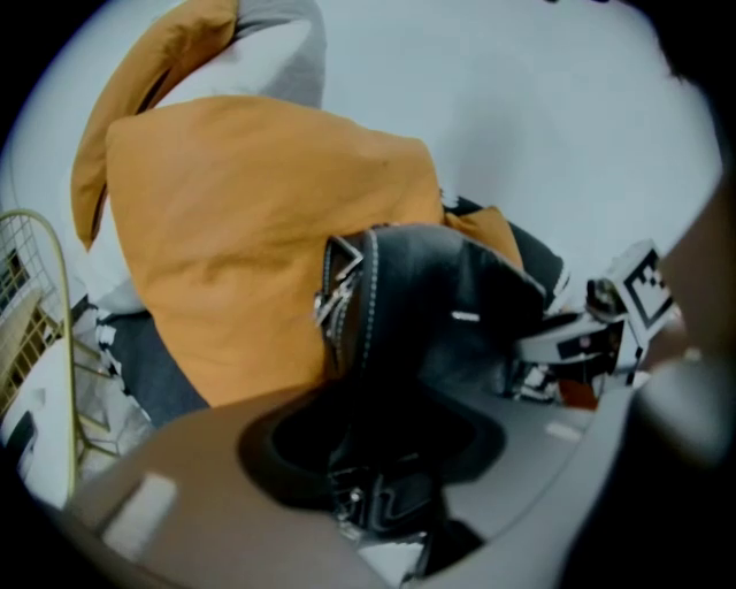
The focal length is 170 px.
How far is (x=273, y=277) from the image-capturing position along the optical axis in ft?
0.42

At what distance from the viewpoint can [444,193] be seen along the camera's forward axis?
0.41m

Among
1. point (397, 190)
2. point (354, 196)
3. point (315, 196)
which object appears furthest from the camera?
point (397, 190)

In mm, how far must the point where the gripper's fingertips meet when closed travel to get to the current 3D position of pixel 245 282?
119

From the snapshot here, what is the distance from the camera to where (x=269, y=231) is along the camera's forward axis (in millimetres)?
115

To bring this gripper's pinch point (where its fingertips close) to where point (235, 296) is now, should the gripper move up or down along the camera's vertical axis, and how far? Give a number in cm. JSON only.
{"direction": "up", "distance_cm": 5.3}

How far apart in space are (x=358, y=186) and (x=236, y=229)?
0.12 metres

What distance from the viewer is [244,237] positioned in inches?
4.11

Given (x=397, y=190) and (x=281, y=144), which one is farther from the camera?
(x=397, y=190)

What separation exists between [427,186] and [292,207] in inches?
10.30

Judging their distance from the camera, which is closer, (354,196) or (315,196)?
(315,196)

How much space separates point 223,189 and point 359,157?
13.1cm

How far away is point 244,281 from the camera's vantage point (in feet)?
0.37

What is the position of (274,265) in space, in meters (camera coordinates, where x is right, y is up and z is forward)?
(-0.075, 0.024, 0.126)

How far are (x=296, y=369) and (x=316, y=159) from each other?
0.624 ft

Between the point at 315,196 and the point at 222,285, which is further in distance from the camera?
the point at 315,196

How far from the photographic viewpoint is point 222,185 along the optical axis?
0.09 meters

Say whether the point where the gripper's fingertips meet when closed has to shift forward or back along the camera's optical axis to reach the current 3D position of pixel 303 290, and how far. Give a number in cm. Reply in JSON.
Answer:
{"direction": "forward", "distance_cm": 4.0}

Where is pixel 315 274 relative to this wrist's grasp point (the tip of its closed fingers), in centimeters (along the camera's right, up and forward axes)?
(-5.8, 7.3, 4.6)

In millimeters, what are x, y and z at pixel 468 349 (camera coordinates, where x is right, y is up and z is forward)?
(88, -48, 139)

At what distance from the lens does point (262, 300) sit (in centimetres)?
12.6

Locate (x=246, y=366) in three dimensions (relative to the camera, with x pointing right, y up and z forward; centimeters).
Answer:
(-10.5, -6.1, 12.4)

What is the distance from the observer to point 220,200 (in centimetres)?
8.8

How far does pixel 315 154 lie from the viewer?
12.3cm

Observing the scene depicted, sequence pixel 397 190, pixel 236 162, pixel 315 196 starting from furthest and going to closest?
pixel 397 190, pixel 315 196, pixel 236 162

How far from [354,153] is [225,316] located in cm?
19.1

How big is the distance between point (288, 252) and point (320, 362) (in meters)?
0.11
